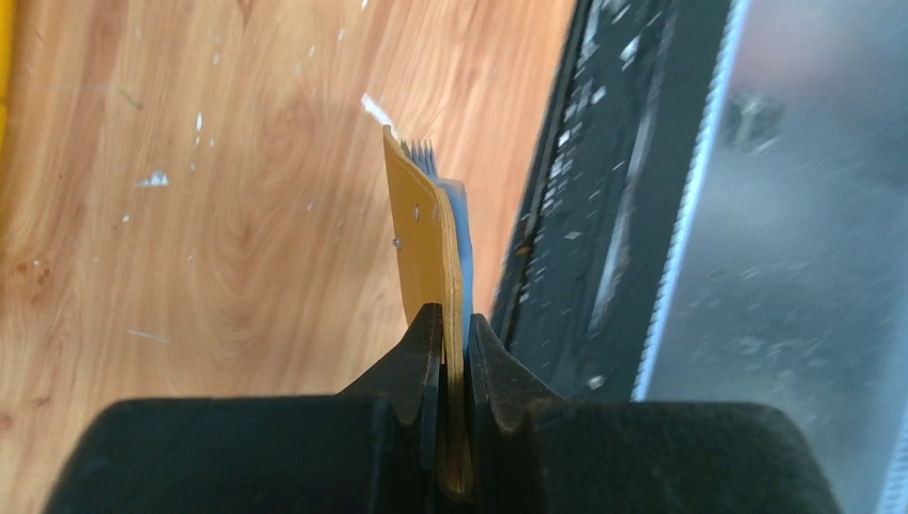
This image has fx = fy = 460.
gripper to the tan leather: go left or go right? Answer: left
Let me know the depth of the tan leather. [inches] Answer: 5.9
